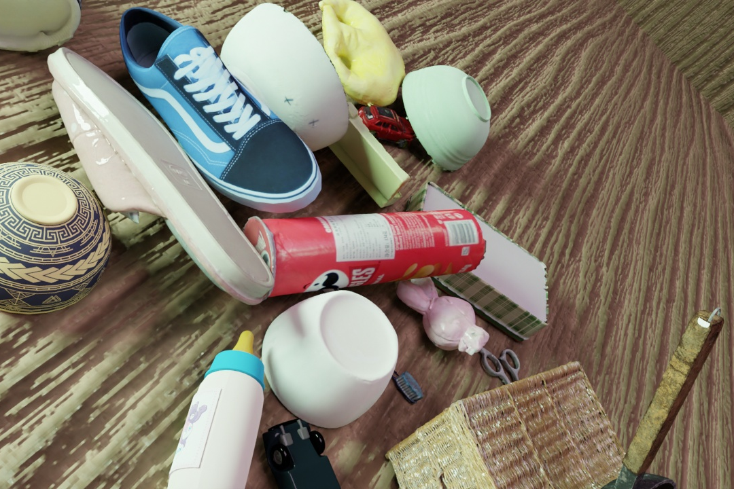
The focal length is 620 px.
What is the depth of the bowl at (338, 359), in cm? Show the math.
Endpoints: (330, 291), (330, 428)
Actual size ≈ 11.8 cm
Size in the image = 428 - 291 = 137 px
Depth = focal length * actual size / size in the image = 620 * 11.8 / 137 = 53.4 cm
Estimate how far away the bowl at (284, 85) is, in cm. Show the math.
Endpoints: (237, 22), (348, 129)
Actual size ≈ 15.4 cm
Size in the image = sqrt((348 - 237)^2 + (129 - 22)^2) = 154 px
Depth = focal length * actual size / size in the image = 620 * 15.4 / 154 = 62.0 cm
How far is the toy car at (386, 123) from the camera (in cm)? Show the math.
Endpoints: (359, 107), (411, 141)
Actual size ≈ 8.0 cm
Size in the image = sqrt((411 - 359)^2 + (141 - 107)^2) = 62 px
Depth = focal length * actual size / size in the image = 620 * 8.0 / 62 = 80.0 cm
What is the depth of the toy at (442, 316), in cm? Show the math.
Endpoints: (417, 278), (473, 354)
Actual size ≈ 10.0 cm
Size in the image = sqrt((473 - 417)^2 + (354 - 278)^2) = 94 px
Depth = focal length * actual size / size in the image = 620 * 10.0 / 94 = 66.0 cm
